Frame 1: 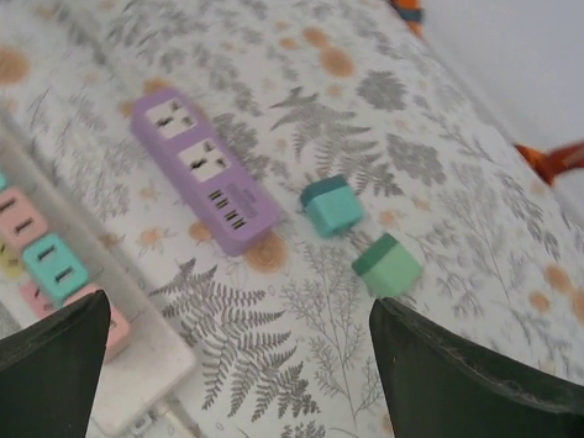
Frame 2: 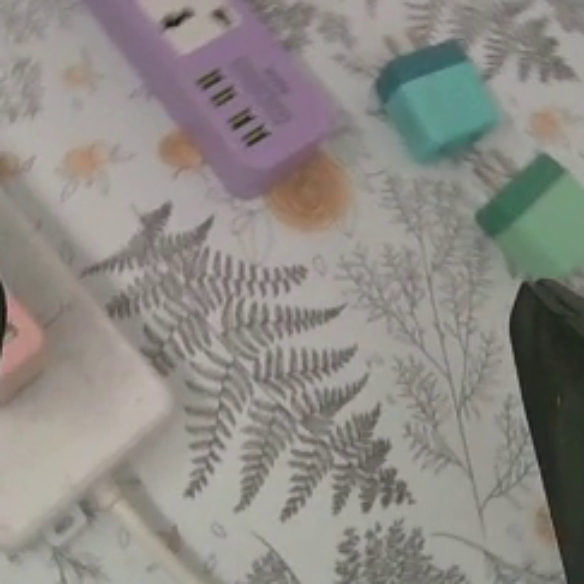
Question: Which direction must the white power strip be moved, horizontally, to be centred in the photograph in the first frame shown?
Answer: Right

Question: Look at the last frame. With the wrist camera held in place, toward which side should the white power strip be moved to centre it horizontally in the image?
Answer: Right

